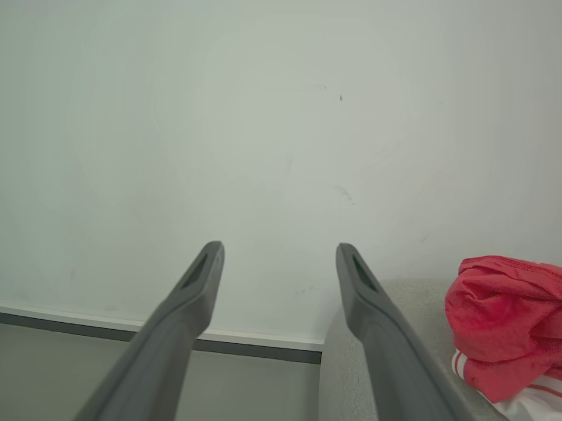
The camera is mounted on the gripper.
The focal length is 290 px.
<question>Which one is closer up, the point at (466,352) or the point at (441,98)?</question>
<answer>the point at (466,352)</answer>
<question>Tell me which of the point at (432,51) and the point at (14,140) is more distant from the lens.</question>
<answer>the point at (14,140)</answer>
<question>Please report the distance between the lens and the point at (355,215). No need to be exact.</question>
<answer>roughly 22 inches</answer>
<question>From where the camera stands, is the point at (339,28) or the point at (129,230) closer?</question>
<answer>the point at (339,28)</answer>
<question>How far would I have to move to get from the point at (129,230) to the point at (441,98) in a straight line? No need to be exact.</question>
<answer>roughly 26 inches</answer>
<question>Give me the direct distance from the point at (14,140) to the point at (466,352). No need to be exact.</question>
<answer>roughly 33 inches</answer>
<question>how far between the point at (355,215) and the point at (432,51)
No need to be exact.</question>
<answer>roughly 11 inches</answer>
